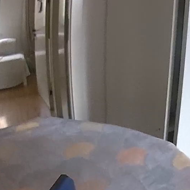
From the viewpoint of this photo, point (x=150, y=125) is 81.1 centimetres away.
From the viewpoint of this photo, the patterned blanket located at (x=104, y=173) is 31.8 centimetres away.
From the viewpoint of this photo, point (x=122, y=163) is 34.0 centimetres away.
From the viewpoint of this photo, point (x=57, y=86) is 239.5 centimetres away.
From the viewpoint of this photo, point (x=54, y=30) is 219.2 centimetres away.
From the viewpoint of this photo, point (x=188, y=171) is 30.2 centimetres away.
